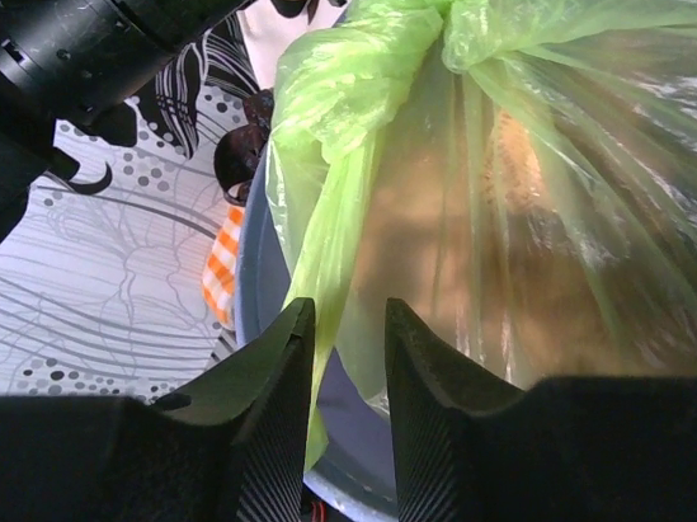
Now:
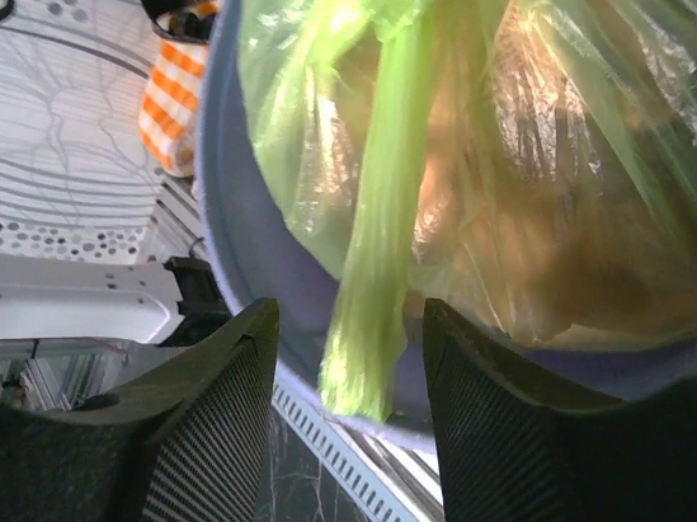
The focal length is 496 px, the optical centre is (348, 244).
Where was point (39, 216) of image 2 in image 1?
[99, 366]
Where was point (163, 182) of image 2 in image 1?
[219, 335]
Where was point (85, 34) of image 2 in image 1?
[166, 202]
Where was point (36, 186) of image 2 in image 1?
[101, 336]
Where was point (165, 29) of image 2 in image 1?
[234, 196]
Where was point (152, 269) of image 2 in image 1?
hidden
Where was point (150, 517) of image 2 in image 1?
on the gripper
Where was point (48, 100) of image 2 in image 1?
[125, 258]
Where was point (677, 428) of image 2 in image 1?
on the gripper
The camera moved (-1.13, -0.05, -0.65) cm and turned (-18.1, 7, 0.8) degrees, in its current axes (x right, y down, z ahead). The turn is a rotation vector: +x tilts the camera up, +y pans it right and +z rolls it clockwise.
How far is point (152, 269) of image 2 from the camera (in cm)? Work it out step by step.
Match in image 1: hidden, so can't triangulate
Depth ≈ 48.0 cm
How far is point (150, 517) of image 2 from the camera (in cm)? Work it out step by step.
Match in image 1: it moves with the camera, so can't triangulate
Depth ≈ 6.2 cm
